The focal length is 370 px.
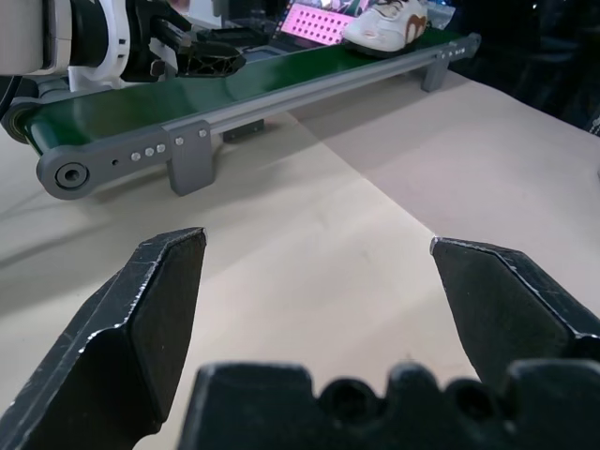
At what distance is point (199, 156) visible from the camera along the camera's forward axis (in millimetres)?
311

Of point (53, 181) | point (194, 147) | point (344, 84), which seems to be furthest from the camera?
point (344, 84)

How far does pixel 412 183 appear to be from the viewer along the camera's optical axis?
377 mm

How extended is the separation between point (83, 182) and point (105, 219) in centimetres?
5.1

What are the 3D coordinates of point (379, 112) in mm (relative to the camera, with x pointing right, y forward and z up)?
(109, 489, 147)

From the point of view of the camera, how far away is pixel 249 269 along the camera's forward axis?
26.9 cm

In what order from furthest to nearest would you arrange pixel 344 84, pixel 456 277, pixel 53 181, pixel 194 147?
pixel 344 84 → pixel 194 147 → pixel 53 181 → pixel 456 277

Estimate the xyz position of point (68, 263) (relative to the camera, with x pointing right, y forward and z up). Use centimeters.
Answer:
(-16.1, 26.0, -2.9)

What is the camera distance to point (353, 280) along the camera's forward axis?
0.269 meters

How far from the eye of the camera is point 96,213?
299 millimetres

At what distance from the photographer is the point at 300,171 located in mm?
372

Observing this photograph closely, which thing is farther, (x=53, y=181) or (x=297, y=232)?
(x=297, y=232)

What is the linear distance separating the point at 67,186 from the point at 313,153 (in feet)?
0.774

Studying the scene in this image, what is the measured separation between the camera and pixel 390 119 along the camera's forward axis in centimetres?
47.7

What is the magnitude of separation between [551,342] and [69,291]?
10.45 inches

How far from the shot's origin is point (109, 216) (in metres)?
0.297

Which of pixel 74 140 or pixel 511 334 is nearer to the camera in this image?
pixel 511 334

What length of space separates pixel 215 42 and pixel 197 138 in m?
0.073

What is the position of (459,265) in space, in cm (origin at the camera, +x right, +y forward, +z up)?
(4.0, 9.0, -1.0)

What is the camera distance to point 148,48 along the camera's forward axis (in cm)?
25.0

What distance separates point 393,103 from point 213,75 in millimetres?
304

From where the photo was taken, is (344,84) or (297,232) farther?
(344,84)

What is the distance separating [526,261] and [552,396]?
0.105 ft
